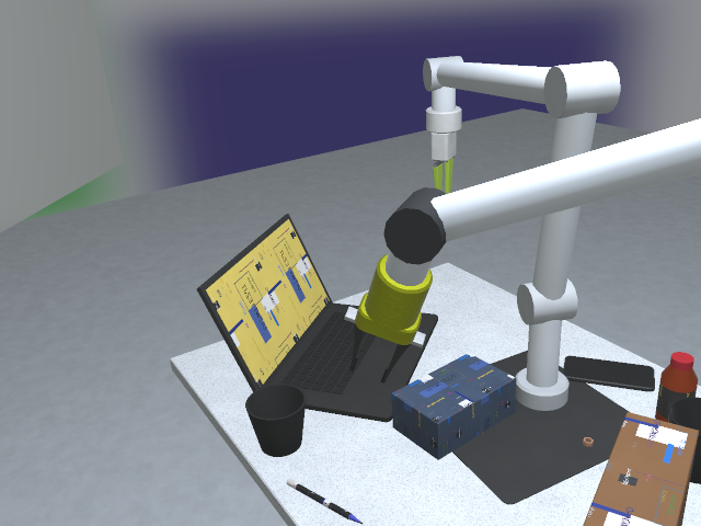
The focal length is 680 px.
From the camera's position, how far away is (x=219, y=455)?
7.610 feet

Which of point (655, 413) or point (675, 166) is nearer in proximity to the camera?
point (675, 166)

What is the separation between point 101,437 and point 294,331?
1.512 m

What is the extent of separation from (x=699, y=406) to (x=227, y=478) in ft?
5.370

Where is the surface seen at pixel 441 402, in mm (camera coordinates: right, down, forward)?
(133, 203, 988)

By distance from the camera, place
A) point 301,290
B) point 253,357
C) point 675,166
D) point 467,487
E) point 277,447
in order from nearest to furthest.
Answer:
point 675,166, point 467,487, point 277,447, point 253,357, point 301,290

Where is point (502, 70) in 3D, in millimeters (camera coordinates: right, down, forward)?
(230, -291, 1030)

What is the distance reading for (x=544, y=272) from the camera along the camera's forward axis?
3.178 ft

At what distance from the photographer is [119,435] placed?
2.453m

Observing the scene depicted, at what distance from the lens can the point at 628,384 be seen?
1095mm

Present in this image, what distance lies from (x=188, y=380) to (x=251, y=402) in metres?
0.234

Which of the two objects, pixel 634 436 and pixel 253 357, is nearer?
pixel 634 436

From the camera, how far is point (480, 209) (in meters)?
0.676

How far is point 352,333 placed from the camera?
1.292 m

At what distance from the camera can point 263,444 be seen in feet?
3.270

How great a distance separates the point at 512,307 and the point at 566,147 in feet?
1.854

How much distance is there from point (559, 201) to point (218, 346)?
0.823 meters

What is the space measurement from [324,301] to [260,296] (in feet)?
0.703

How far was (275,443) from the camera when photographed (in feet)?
3.232

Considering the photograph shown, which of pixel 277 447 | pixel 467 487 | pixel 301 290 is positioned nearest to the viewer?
pixel 467 487

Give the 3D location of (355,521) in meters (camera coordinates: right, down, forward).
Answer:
(0.006, 0.331, 0.873)

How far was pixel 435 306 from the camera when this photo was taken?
1395 mm
